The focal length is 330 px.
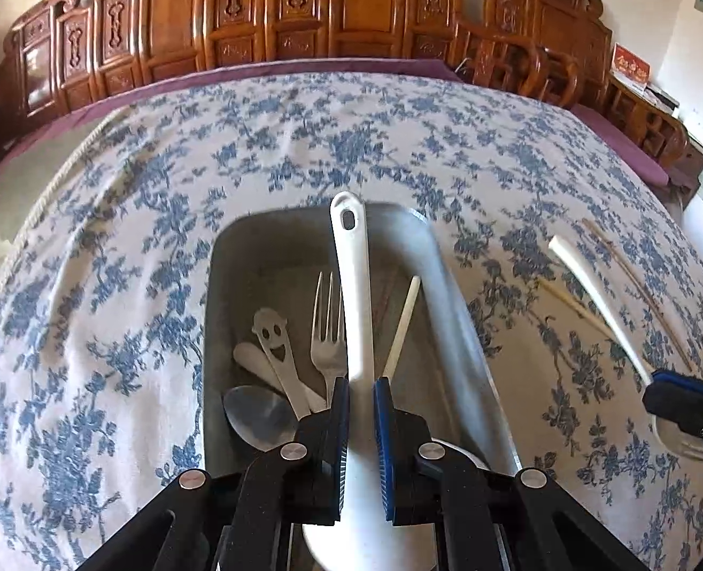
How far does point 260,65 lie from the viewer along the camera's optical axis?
891 millimetres

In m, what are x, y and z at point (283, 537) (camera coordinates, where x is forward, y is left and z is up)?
(0.051, 0.014, -0.050)

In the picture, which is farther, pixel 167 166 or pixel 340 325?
pixel 167 166

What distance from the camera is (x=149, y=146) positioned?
0.34 meters

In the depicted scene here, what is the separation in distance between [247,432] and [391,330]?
4.19 inches

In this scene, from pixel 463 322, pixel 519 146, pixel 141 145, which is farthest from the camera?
pixel 519 146

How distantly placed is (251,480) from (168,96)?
2.111 feet

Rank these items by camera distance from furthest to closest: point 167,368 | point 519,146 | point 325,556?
point 519,146 → point 167,368 → point 325,556

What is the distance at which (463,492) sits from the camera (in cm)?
6.0

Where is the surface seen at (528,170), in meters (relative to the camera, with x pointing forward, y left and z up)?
(0.349, -0.219, 0.146)

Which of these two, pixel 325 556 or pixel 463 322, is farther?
pixel 463 322

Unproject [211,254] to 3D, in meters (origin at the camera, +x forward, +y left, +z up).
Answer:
(0.160, 0.073, 0.017)

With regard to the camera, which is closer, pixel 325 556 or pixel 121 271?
pixel 325 556

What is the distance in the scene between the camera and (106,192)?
277 mm

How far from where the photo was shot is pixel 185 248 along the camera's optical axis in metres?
0.24

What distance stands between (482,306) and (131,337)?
0.811 feet

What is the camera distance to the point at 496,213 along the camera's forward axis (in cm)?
28.6

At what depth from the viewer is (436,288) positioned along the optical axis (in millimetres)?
184

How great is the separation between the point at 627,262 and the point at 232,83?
653mm

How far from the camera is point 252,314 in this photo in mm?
196

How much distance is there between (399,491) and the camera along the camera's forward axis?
67 mm

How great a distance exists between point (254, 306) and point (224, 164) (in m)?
0.19

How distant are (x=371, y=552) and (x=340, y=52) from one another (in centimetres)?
129.3
